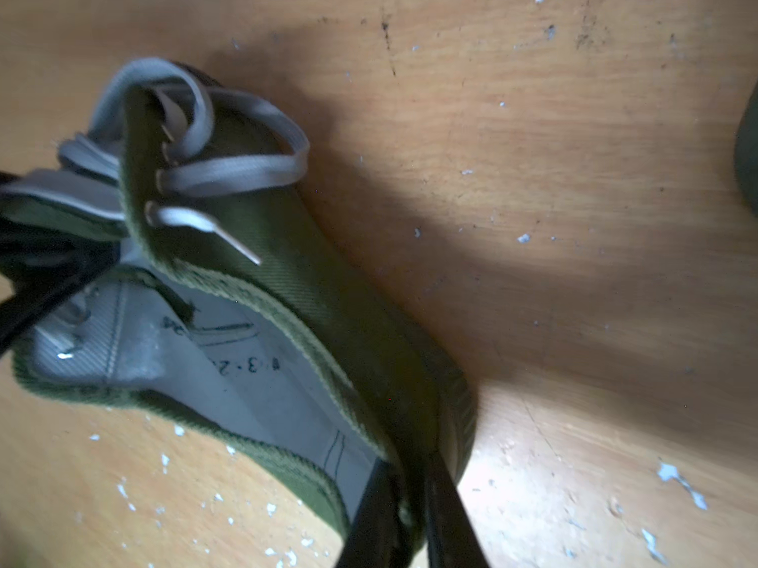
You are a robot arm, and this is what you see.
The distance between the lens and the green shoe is 4.6 inches.
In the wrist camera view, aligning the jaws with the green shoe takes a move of 2.5 inches left and 1.6 inches up.
